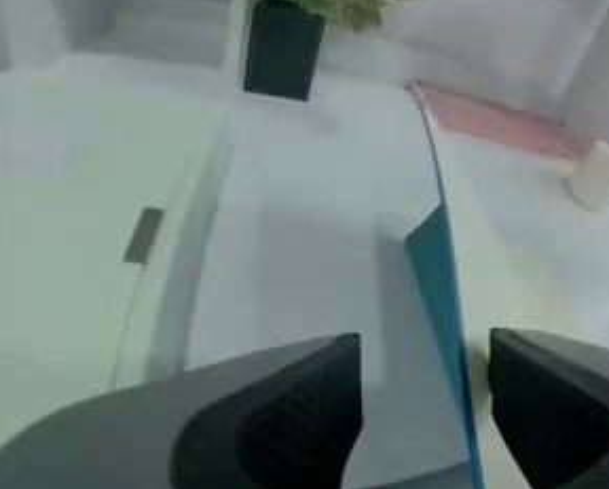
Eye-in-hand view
Q1. Give the depth of the surface at [455, 130] relative to the camera.
A1. 16.9 inches.

Q2. Give the depth of the surface at [242, 56] relative to the camera.
A2. 13.9 inches.

Q3. Give the depth of the surface at [502, 210] relative to the camera.
A3. 12.9 inches.

Q4. Give the depth of the surface at [204, 191] relative to the camera.
A4. 9.0 inches.

Q5. Give the depth of the surface at [178, 259] relative to the camera.
A5. 7.2 inches.

Q6. Give the depth of the surface at [381, 212] relative to the camera.
A6. 11.7 inches.

Q7. Is it more than 7 inches from the camera to the surface at [580, 49]? Yes or no?
A7. Yes.

